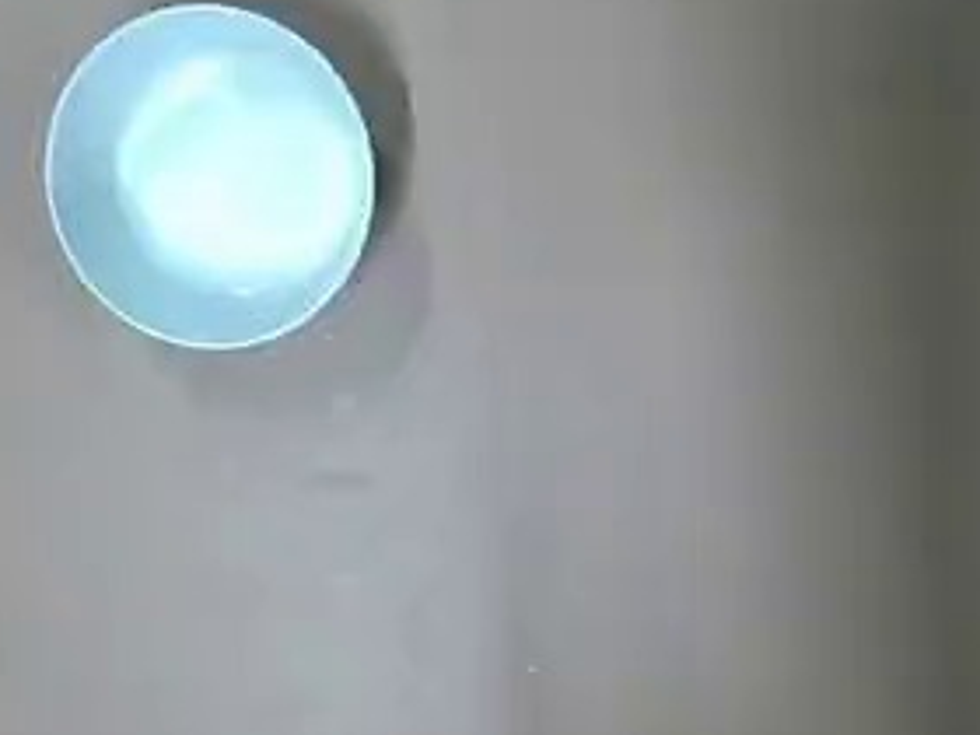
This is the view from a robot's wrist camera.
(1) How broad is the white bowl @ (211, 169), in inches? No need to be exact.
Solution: 5 inches
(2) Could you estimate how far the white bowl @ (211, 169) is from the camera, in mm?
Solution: 519 millimeters
